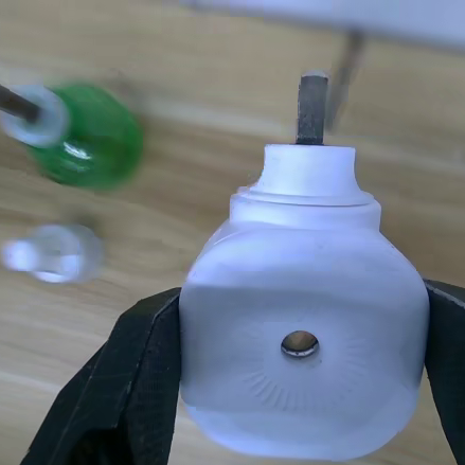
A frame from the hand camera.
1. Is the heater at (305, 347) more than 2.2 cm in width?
Yes.
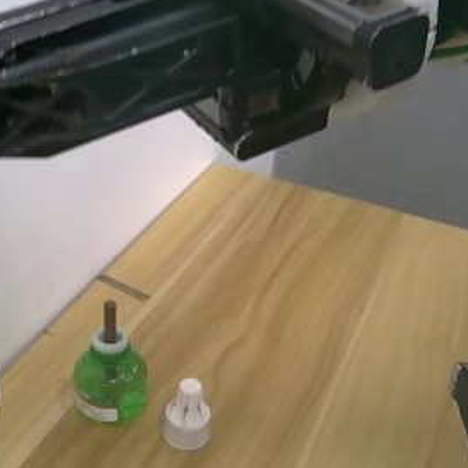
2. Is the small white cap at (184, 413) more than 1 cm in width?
Yes.
